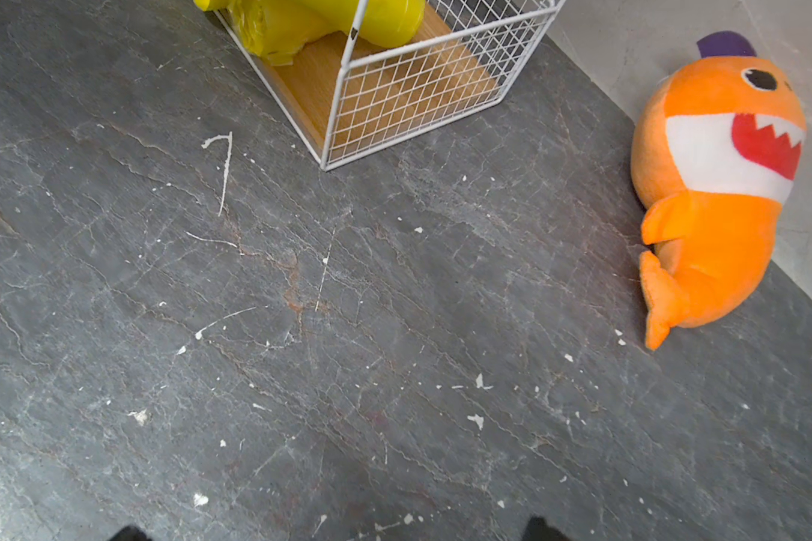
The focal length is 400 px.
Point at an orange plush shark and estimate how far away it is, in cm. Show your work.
Position in the image: (718, 142)
Endpoints: (662, 342), (746, 40)
Span in the image = √((746 - 662)² + (342 - 40)²) = 313 px
Physical span ≈ 23.0 cm
Distance = focal length × physical span / span in the image = 400 × 23.0 / 313 = 29.4 cm
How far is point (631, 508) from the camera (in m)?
0.258
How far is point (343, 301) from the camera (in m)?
0.266
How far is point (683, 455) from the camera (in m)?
0.281
